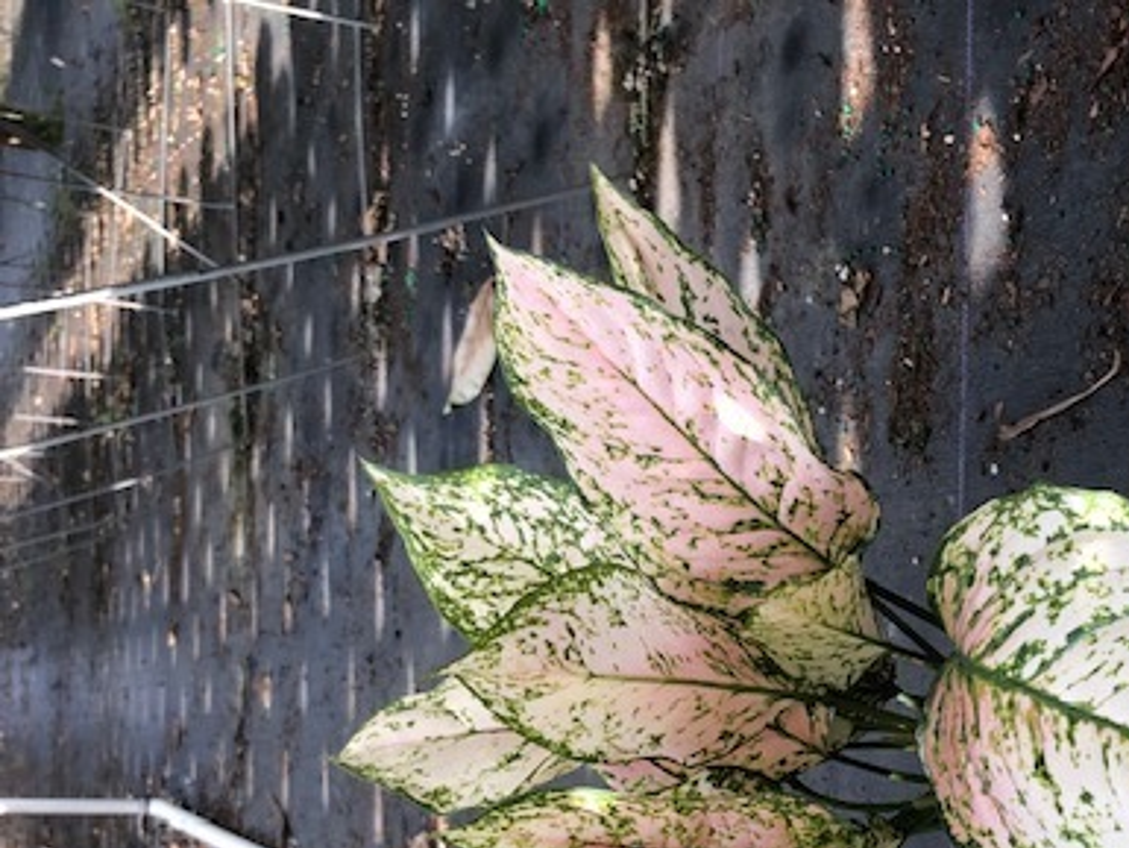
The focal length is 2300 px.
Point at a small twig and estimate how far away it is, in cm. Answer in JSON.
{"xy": [1060, 406], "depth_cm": 144.5}
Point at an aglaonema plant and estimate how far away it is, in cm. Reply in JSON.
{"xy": [784, 679], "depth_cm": 113.1}
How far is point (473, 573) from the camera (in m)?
1.184
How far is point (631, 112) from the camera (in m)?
1.907
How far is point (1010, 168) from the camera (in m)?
1.491
